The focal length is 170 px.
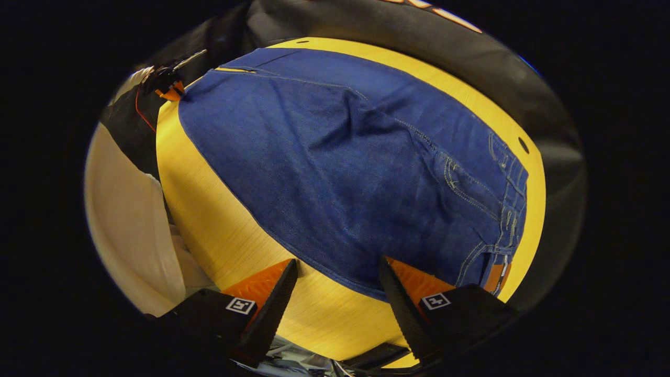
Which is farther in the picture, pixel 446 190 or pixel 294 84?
pixel 294 84

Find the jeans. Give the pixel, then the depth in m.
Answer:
[356, 168], 0.167 m

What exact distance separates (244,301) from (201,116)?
12.03 inches

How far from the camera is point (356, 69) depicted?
234 millimetres

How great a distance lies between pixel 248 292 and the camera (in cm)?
8.1

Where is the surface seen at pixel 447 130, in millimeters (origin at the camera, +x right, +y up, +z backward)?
(164, 103, -190)

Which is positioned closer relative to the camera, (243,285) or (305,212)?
(243,285)

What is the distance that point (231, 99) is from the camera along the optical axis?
7.88 inches

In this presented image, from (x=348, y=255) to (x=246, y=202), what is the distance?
0.118 meters

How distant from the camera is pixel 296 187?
0.535 feet

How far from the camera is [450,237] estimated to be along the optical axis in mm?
144

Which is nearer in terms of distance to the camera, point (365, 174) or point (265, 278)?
point (265, 278)

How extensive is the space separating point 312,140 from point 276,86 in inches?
6.03

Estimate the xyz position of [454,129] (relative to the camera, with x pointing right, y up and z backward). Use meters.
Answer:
(0.182, 0.111, -0.192)

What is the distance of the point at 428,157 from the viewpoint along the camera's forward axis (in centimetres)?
17.2

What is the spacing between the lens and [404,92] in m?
0.212

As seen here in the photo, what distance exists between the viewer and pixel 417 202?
158 millimetres

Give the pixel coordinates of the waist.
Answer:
(504,209)

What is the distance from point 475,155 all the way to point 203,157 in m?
0.381
